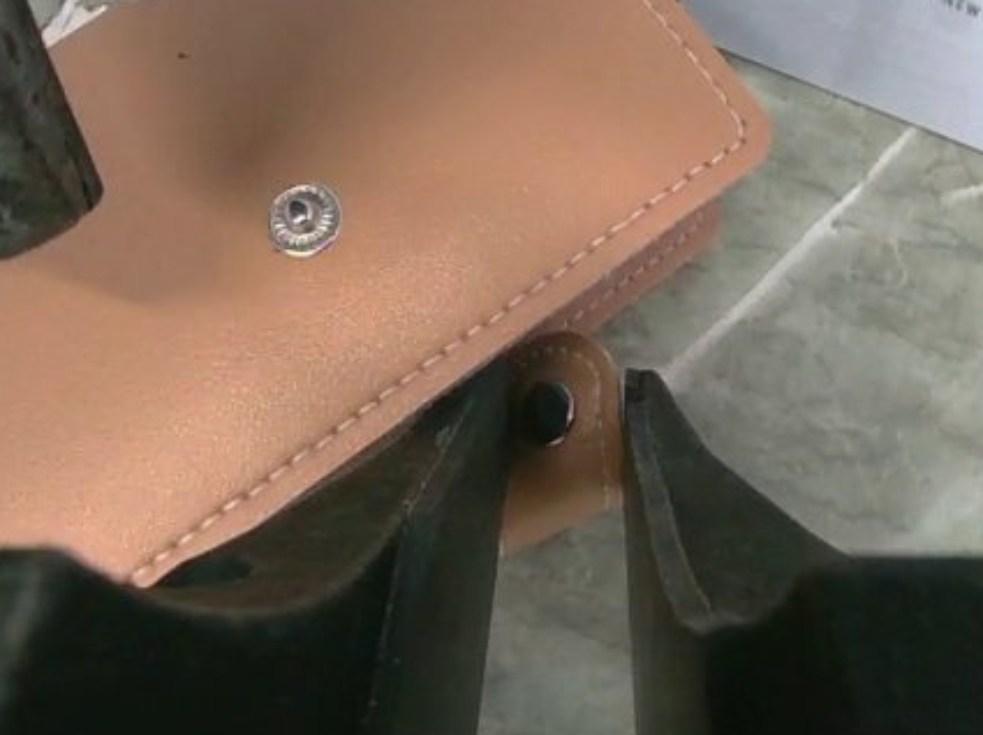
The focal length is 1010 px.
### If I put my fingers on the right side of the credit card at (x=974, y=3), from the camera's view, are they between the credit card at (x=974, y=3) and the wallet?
No.

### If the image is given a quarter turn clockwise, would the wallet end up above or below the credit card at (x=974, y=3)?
Above.

